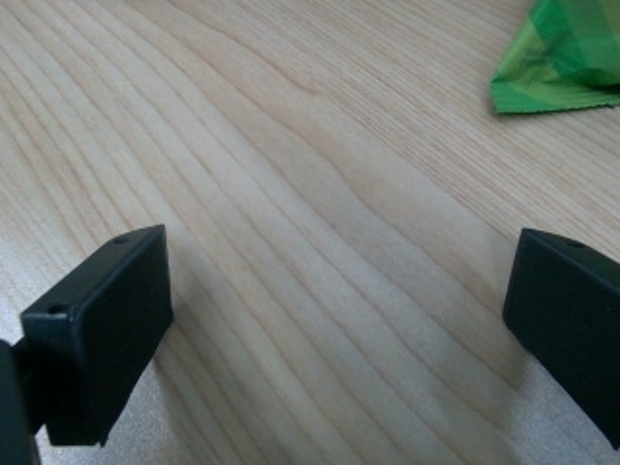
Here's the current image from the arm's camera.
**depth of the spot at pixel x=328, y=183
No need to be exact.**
Around 12 centimetres

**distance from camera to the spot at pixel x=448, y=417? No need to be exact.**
Around 9 centimetres

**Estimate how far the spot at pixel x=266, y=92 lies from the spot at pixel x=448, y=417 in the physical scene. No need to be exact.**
Around 11 centimetres

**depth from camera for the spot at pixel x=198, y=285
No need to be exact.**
Around 11 centimetres

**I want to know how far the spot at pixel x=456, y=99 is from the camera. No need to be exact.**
Around 14 centimetres

